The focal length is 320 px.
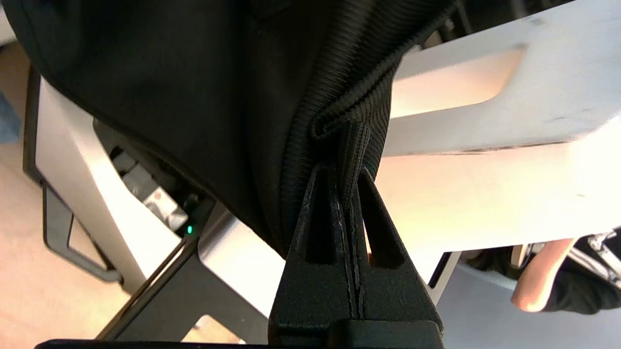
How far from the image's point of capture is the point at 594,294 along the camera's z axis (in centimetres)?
83.2

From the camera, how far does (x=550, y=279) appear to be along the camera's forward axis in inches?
32.07

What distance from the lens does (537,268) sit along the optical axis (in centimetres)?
82.8

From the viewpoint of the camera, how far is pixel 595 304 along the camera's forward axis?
2.743 ft

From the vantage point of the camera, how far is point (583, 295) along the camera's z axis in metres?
0.835

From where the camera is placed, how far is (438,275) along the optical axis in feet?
1.235

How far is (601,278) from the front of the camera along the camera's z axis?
0.835 m

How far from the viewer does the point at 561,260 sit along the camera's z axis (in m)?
0.802

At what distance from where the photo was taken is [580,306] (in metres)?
0.845
